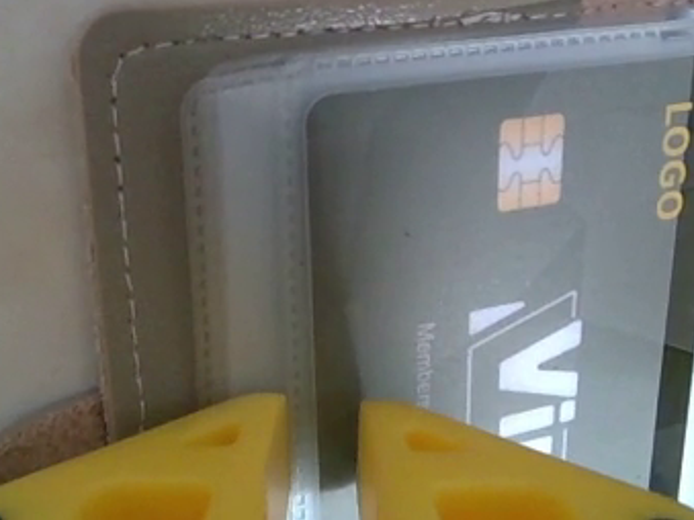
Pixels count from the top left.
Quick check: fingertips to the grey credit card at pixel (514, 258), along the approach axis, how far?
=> approximately 1.3 centimeters
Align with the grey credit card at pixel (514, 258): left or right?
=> right
